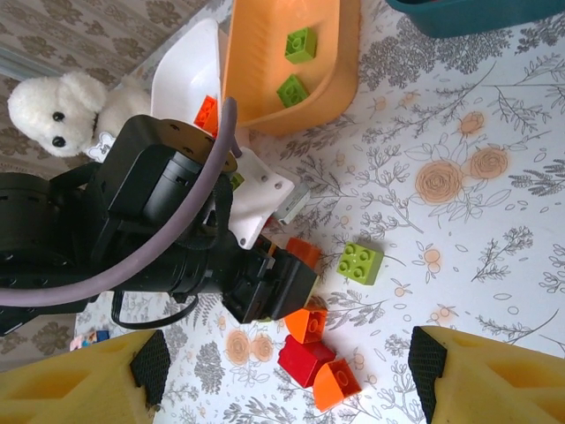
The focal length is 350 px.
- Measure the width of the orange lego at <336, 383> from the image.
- 3.9 cm
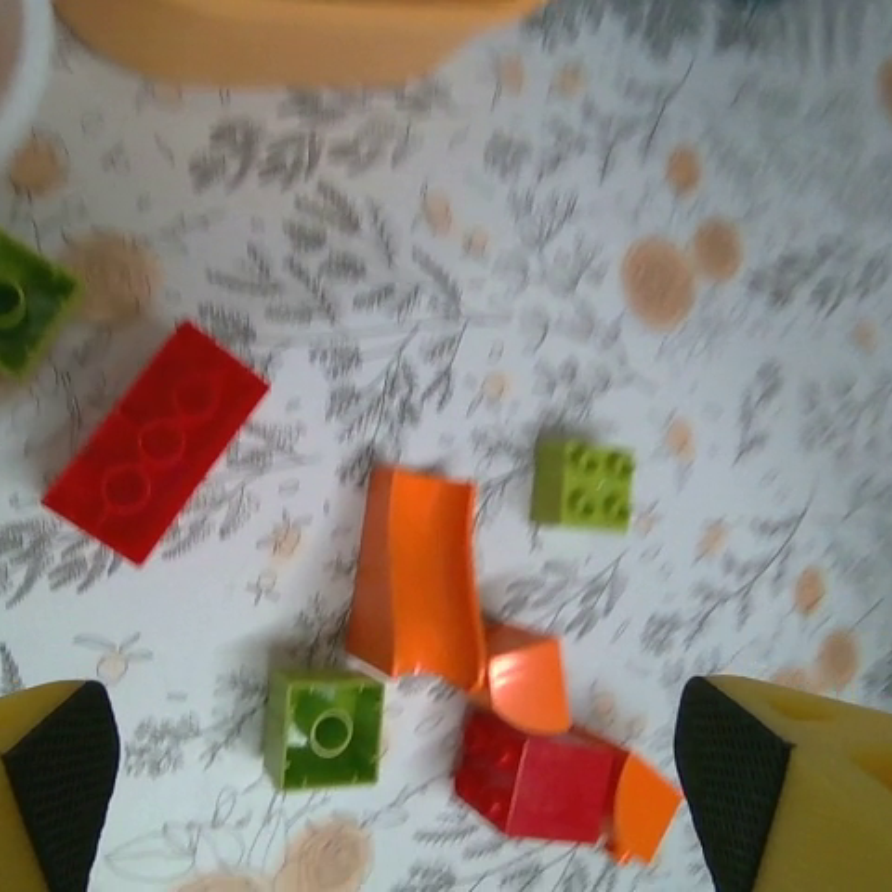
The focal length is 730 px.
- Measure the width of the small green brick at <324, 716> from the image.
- 3.5 cm
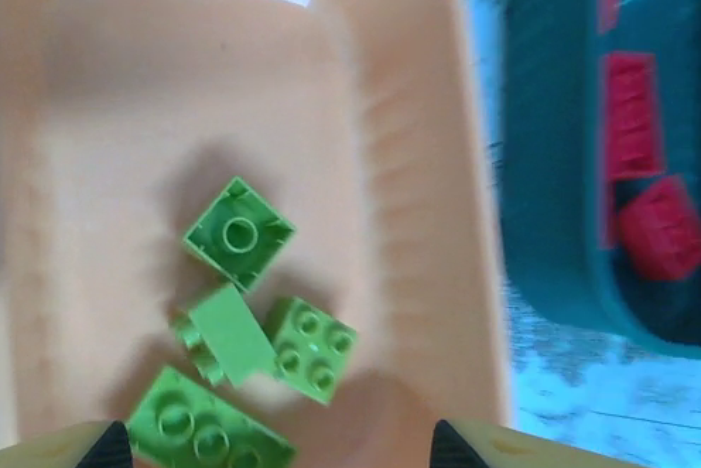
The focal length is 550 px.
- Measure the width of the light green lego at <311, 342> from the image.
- 3.6 cm
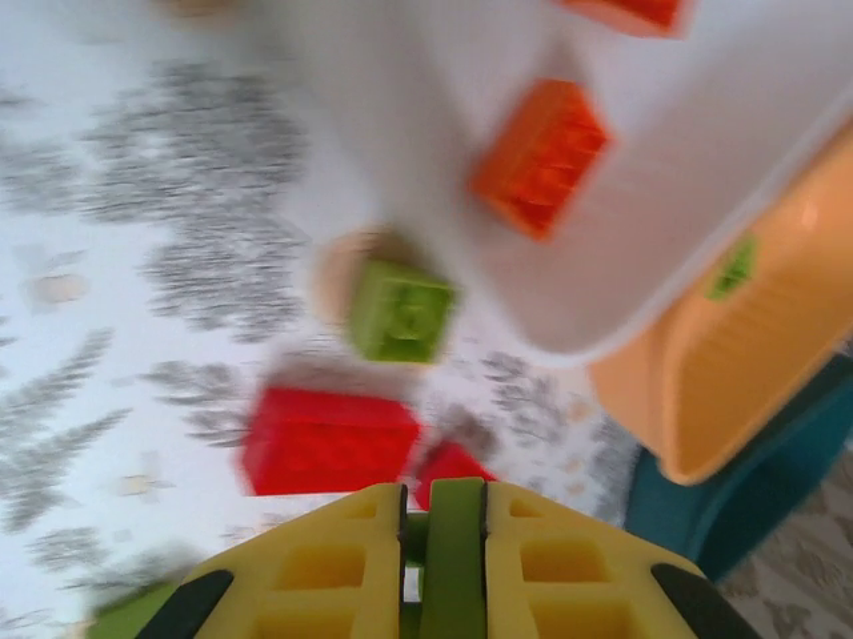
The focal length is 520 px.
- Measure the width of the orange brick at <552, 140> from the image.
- 3.4 cm
